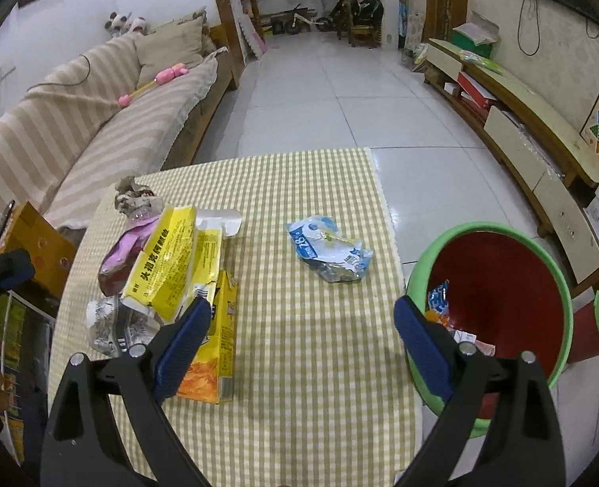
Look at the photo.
What depth would a depth sensor at the camera report for pixel (131, 134) in cm?
It's roughly 68.0 centimetres from the lens.
How distant is pixel (256, 87) from pixel (192, 319) in cm?
I'd say 201.0 centimetres.
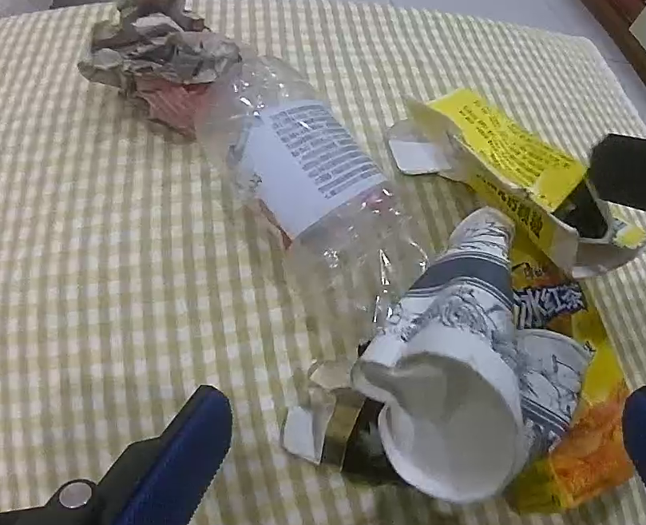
What depth would a depth sensor at the camera report for pixel (138, 208) in cm?
It's roughly 22.8 centimetres from the lens.
How distant is pixel (88, 382) from pixel (502, 427) in cm?
I'd say 16.4 centimetres.
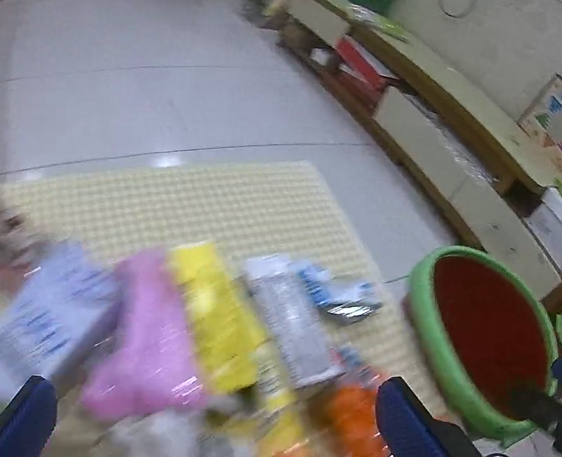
What depth would a depth sensor at the camera report for pixel (486, 340) in cm?
It's roughly 52.7 centimetres from the lens.
How distant is pixel (66, 99) from pixel (80, 340) in cm?
I'd say 130.4 centimetres.
